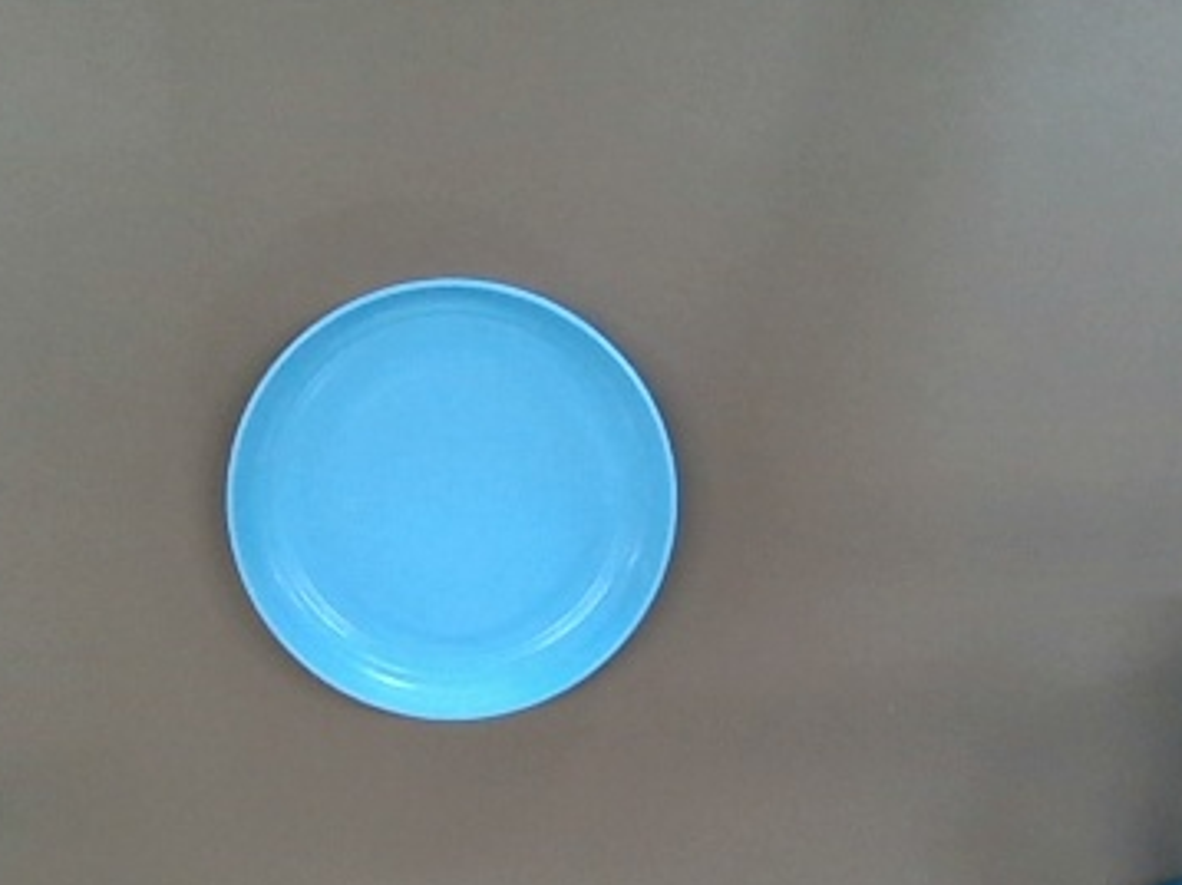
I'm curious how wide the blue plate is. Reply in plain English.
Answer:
Close to 20.1 cm.
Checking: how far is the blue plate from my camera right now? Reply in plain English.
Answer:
58.3 cm, roughly.
